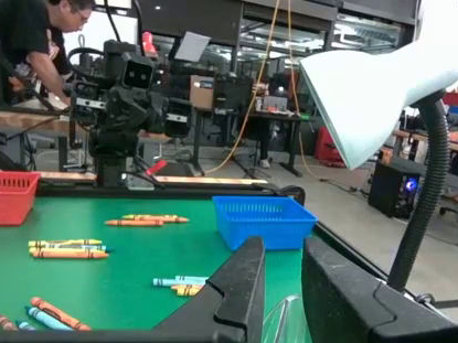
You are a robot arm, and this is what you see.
**Question:** How far to go forward till I'm level with the light blue crayon at 44,319, in meters? Round it.
**Answer:** 0.18 m

**Question:** Is the light blue crayon at 44,319 positioned to the left or right of the gripper in this frame?
**Answer:** left

